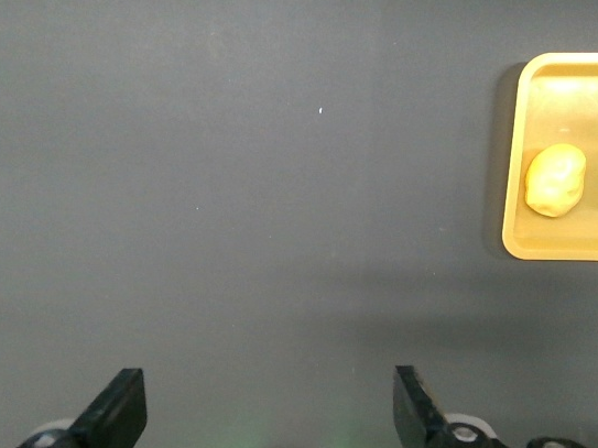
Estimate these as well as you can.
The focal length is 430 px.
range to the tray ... 0.587 meters
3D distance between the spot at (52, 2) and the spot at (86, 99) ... 0.127 meters
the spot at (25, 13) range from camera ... 0.566 meters
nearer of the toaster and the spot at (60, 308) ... Not in frame
